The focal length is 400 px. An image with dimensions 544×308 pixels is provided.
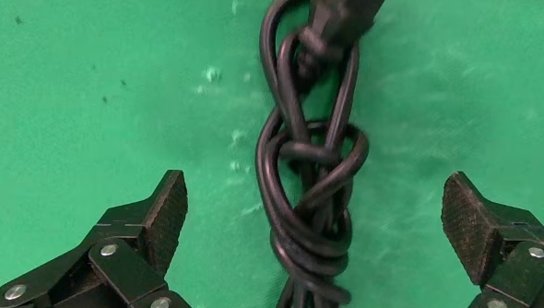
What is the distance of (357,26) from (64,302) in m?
0.120

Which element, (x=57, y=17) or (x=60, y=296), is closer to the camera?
(x=60, y=296)

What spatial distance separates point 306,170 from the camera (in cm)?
15.5

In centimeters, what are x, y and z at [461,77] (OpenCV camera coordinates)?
(7.6, -3.1, 15.8)

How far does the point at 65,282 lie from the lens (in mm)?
101

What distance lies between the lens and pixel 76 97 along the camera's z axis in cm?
17.3

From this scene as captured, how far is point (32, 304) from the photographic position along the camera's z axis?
8.9 centimetres

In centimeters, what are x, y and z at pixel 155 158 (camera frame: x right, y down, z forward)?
(-5.0, 0.2, 17.6)

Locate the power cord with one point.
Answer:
(311, 191)

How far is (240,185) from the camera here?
17.6cm

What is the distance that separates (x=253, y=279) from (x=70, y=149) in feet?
0.327

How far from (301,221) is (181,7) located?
9.6 centimetres

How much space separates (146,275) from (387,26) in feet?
0.408

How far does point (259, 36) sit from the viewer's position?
0.155m

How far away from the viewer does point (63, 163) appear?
0.591 feet

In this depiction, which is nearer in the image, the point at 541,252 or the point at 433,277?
the point at 541,252

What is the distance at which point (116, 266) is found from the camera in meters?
0.100
